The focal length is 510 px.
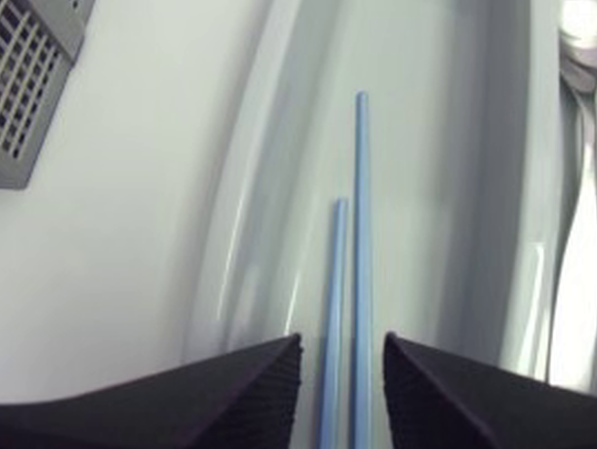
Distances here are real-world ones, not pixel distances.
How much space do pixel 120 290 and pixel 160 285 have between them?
0.056ft

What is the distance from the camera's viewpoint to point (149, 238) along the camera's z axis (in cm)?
19.1

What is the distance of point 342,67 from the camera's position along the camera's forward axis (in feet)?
0.657

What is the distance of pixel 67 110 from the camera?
0.212 metres

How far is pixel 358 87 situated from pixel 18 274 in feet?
0.534

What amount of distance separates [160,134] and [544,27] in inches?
5.98

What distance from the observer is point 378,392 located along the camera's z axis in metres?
0.164

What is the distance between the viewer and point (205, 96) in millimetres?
206

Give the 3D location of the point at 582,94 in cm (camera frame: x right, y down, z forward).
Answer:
(11.9, -5.5, 18.4)

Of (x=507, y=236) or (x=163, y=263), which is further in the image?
(x=163, y=263)

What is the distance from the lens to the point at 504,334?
4.86 inches

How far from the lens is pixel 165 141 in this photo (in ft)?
0.662

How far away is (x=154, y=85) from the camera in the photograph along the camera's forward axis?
21.0cm

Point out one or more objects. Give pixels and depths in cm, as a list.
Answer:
- spoon [584,5]: 17.8 cm

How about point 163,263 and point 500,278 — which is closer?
point 500,278

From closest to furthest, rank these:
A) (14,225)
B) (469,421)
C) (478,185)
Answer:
(469,421) → (478,185) → (14,225)

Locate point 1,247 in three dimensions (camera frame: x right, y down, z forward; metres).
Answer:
(-0.132, 0.011, 0.196)

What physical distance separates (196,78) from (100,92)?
4.6 centimetres
